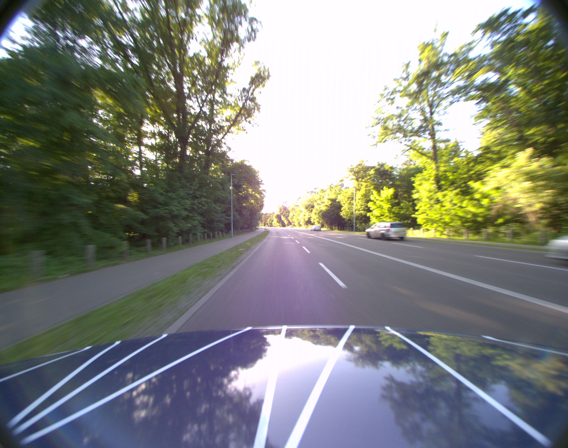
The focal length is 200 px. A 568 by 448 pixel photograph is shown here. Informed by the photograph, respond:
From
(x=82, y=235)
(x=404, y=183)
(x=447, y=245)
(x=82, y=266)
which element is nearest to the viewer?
(x=82, y=266)

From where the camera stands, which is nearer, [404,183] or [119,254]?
[119,254]

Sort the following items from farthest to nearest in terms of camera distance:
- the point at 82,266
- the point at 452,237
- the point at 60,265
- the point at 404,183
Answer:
1. the point at 404,183
2. the point at 452,237
3. the point at 82,266
4. the point at 60,265

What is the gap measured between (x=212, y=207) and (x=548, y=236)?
23805 millimetres

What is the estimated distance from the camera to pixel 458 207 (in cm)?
1926

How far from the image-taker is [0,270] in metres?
5.78

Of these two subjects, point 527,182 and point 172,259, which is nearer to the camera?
point 172,259

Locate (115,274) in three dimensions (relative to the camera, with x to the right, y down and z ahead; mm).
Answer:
(-6101, 1736, 7162)

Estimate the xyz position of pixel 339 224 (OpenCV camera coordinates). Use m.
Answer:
(13.89, -0.32, 50.51)

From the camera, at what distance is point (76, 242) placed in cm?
829

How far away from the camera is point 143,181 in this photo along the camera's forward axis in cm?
1183

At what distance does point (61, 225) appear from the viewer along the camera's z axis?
8545 millimetres

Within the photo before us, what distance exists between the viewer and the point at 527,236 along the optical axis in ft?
45.2

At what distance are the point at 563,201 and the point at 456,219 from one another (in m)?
6.57

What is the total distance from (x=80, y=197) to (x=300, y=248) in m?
11.4

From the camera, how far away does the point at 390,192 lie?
30.7 meters

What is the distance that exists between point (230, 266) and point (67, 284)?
4.85m

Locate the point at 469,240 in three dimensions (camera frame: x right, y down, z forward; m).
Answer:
(14.95, 1.16, 16.19)

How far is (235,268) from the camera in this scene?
7975 millimetres

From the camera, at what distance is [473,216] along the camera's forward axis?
17.6 metres

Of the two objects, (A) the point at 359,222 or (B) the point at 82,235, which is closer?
(B) the point at 82,235

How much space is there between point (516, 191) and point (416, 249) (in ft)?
28.8

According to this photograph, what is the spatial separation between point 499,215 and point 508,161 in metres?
6.69
